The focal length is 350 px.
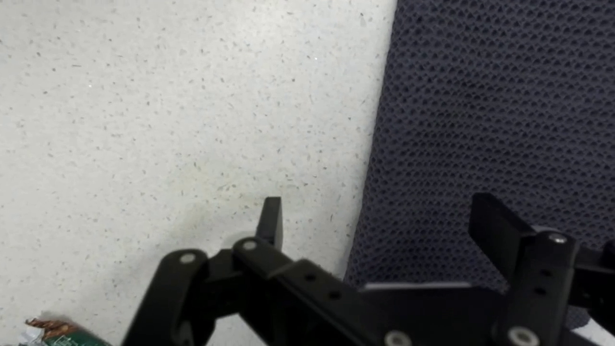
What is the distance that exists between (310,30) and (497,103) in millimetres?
116

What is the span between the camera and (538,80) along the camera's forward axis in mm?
196

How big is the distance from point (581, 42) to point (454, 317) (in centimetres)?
18.7

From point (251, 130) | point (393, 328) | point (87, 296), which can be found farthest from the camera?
point (87, 296)

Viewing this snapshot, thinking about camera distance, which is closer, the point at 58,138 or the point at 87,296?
the point at 58,138

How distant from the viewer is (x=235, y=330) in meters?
0.264

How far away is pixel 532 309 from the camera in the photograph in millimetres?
76

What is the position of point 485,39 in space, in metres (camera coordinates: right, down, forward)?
(0.096, -0.071, 0.192)

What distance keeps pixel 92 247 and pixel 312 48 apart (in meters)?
0.216

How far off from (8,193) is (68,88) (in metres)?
0.097

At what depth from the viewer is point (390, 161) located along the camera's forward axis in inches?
7.84

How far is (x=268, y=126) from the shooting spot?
227 mm

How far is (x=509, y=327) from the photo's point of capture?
71 mm

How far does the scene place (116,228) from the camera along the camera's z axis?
0.256m

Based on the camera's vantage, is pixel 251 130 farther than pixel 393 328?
Yes

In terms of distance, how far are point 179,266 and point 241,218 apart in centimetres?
14.1

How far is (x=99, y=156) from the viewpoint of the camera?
9.63 inches

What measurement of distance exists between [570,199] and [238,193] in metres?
0.205

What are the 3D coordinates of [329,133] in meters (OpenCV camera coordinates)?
(0.012, -0.023, 0.223)

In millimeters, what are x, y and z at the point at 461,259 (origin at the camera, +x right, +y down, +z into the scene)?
(95, 57, 221)

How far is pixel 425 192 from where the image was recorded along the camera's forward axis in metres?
0.208

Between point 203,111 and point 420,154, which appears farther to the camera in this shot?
point 203,111

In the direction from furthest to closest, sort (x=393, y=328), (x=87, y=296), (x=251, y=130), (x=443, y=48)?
(x=87, y=296) → (x=251, y=130) → (x=443, y=48) → (x=393, y=328)
